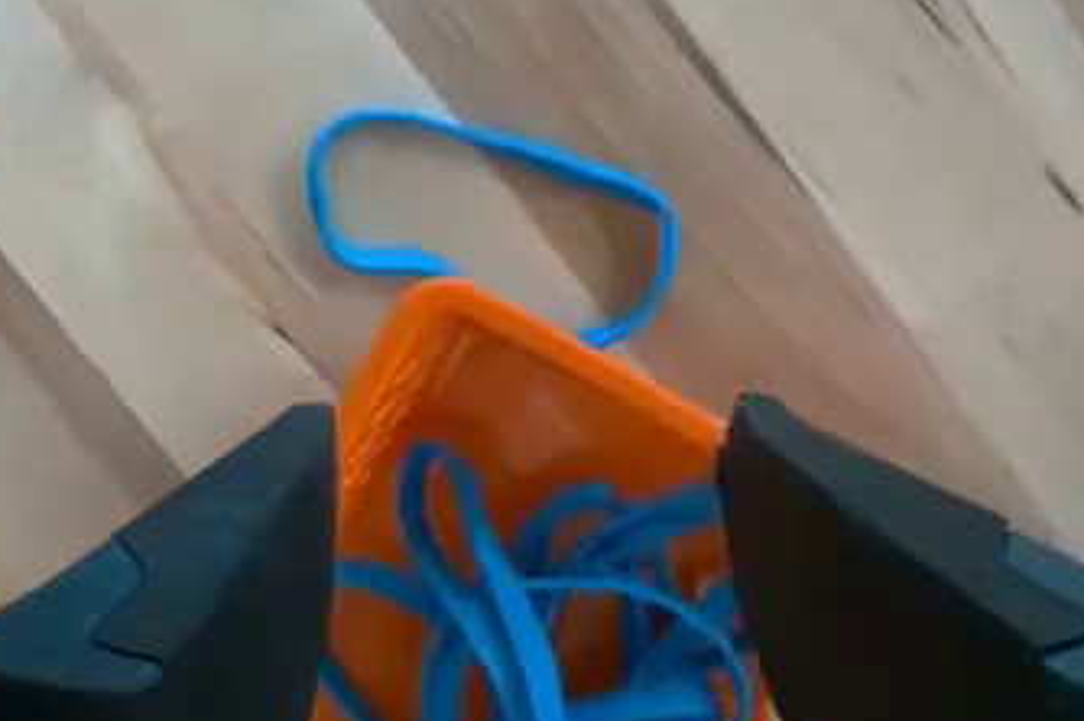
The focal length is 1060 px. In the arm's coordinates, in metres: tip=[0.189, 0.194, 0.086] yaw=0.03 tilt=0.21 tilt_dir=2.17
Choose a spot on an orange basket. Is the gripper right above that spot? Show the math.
Orange basket: pixel (481, 381)
Spot straight below the gripper: (555, 266)
Gap right in the image ≈ -0.014 m
Gap up in the image ≈ -0.022 m
Image right, in the arm's axes = (cos(yaw), sin(yaw)) = (cos(0.03), sin(0.03)) = (1.000, 0.030)
Image up, in the arm's axes = (-sin(yaw), cos(yaw)) = (-0.030, 1.000)
Move = gap right * image right + gap up * image up = -0.014 * (1.000, 0.030) + (-0.022) * (-0.030, 1.000) = (-0.013, -0.022) m
Goal = tip + move = (0.189, 0.194) + (-0.013, -0.022) = (0.176, 0.172) m
Length of the move = sqrt((-0.013)^2 + (-0.022)^2) = 0.026 m
Lined up (within 0.02 m)? 0.026 >= 0.02, so no
